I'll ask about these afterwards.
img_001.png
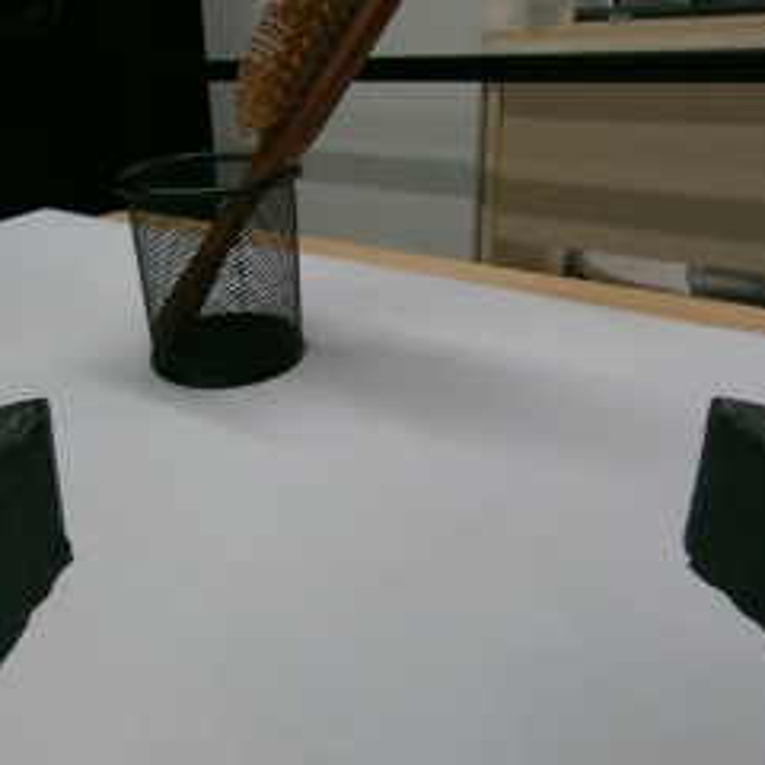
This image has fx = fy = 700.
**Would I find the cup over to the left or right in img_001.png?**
left

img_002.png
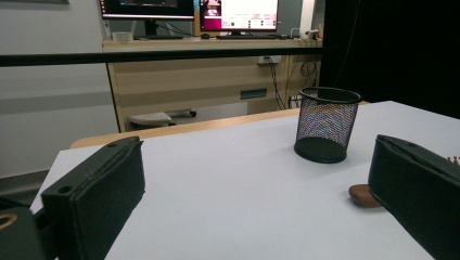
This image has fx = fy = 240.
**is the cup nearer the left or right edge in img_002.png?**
right

